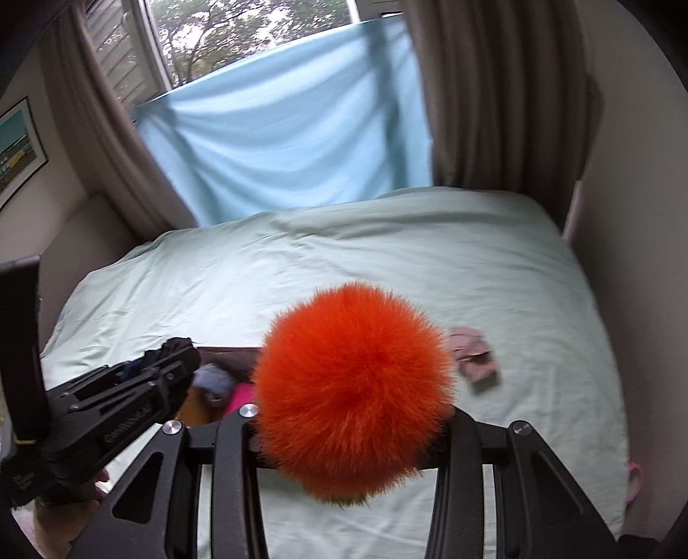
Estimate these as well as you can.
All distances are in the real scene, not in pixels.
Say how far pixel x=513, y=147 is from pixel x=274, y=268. 79.7 centimeters
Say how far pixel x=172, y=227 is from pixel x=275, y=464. 130.5 centimeters
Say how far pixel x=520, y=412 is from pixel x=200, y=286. 84.6 centimeters
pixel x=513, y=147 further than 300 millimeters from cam yep
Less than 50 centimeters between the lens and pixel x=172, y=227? nope
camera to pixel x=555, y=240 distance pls 50.1 centimeters
